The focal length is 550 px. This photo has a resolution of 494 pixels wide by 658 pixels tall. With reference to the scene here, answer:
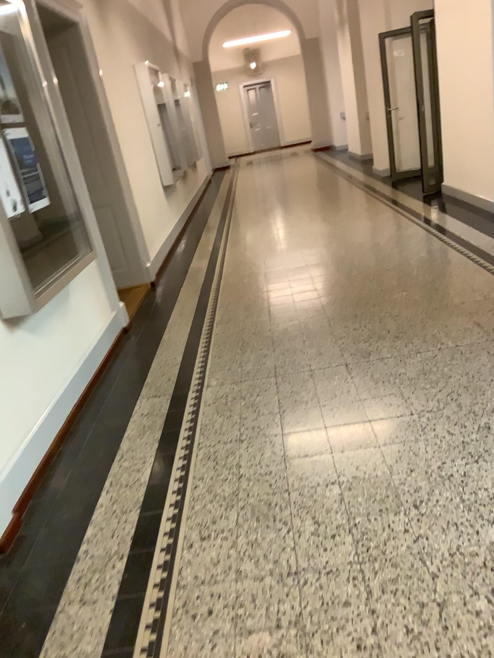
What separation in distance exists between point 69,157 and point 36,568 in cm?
239

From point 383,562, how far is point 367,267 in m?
3.23

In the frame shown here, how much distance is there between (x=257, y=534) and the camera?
6.46 feet

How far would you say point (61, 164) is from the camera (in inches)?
129

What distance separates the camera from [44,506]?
2.35 m

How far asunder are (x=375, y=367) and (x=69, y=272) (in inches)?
68.8

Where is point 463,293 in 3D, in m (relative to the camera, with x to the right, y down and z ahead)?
(1.47, -0.23, 3.76)

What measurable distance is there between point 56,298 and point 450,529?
223 cm

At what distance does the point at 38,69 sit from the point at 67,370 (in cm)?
170

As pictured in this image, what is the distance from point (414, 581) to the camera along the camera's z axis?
1.67 m

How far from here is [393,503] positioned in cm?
199

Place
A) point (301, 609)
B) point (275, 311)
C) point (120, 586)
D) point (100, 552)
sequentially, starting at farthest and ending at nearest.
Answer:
point (275, 311), point (100, 552), point (120, 586), point (301, 609)

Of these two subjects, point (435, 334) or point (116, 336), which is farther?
point (116, 336)

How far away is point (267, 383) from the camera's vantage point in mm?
3051

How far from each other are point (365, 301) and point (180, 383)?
4.95 feet

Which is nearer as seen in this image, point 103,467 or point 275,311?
point 103,467

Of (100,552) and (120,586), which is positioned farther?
(100,552)

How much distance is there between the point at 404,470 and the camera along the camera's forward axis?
7.05 ft

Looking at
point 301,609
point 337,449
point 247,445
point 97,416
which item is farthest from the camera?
point 97,416

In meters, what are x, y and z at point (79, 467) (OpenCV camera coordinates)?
(-0.79, 0.66, 2.59)

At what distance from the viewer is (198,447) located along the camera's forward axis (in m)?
2.58

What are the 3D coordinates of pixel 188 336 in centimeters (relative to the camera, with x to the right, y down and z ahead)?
(-43, 7, 396)

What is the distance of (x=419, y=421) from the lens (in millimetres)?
2441
